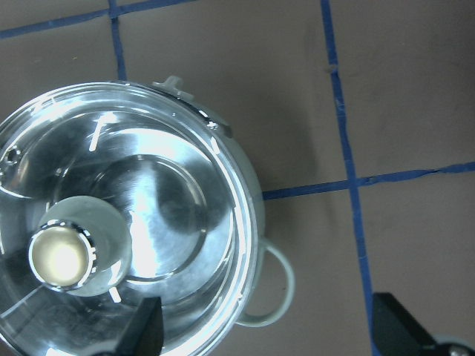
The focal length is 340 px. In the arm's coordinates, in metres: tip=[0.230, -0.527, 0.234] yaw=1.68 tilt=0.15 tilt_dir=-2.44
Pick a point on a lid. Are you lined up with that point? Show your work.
Lid: pixel (164, 185)
Where the gripper would land: (267, 254)
Gap right in the image ≈ -0.105 m
Gap up in the image ≈ 0.058 m
Image right, in the arm's axes = (cos(yaw), sin(yaw)) = (cos(1.68), sin(1.68)) = (-0.109, 0.994)
Image up, in the arm's axes = (-sin(yaw), cos(yaw)) = (-0.994, -0.109)
Move = gap right × image right + gap up × image up = -0.105 × (-0.109, 0.994) + 0.058 × (-0.994, -0.109) = (-0.046, -0.111) m
New position = tip + move = (0.230, -0.527) + (-0.046, -0.111) = (0.184, -0.638) m
Distance to move = √((-0.046)² + (-0.111)²) = 0.120 m
Lined up (within 0.02 m)? 0.120 ≥ 0.02, so no
